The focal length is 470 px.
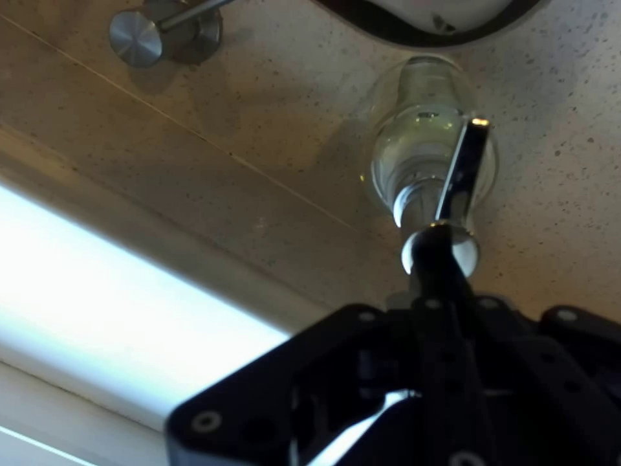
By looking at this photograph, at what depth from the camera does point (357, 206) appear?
1.244 ft

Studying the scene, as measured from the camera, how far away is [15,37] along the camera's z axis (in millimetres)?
340

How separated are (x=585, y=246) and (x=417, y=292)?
29.2 cm

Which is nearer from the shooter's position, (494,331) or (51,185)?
(494,331)

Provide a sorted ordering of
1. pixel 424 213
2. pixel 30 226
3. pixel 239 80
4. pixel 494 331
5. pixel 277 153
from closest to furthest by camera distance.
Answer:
pixel 494 331 < pixel 424 213 < pixel 30 226 < pixel 239 80 < pixel 277 153

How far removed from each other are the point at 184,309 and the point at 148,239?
0.130ft

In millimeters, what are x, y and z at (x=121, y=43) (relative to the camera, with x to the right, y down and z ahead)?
(-103, -104, 269)

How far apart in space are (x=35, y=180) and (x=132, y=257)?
55 mm

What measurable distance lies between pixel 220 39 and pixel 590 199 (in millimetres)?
293

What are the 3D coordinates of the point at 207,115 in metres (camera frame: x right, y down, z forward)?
(-0.076, -0.088, 0.361)

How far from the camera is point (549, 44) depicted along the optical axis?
296 millimetres

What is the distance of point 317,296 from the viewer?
0.986ft

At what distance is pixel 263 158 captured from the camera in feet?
1.216

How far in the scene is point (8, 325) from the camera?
25.2cm

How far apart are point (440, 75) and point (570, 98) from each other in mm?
110

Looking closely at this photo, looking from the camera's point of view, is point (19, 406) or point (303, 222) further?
point (303, 222)

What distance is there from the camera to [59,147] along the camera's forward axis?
28.1 centimetres

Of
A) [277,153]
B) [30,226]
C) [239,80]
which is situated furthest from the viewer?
[277,153]

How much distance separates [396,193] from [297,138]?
17.3 cm

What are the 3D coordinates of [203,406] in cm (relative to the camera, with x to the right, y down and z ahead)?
(-2.0, 3.2, 9.0)

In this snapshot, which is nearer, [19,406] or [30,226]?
[30,226]

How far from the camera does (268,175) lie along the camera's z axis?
0.377 m

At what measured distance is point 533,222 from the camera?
361 millimetres
